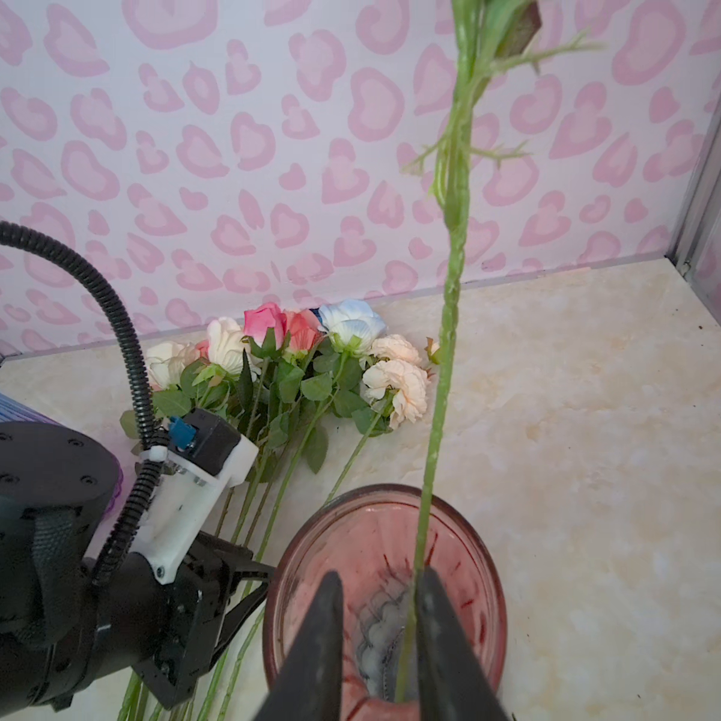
Looking at the gripper camera image, is the pale blue rose narrower than 10 cm?
1) No
2) Yes
2
Hey, how would you shift the pale blue rose near x=349, y=319 so it ends up where the pink vase near x=357, y=539 is? Use the camera's left/right, up/down and forward/back.
1) right by 2.2 cm, then down by 12.8 cm, then back by 28.7 cm
2) left by 2.2 cm, then down by 12.8 cm, then back by 28.7 cm
3) right by 2.2 cm, then up by 12.8 cm, then back by 28.7 cm
4) left by 2.2 cm, then up by 12.8 cm, then back by 28.7 cm
1
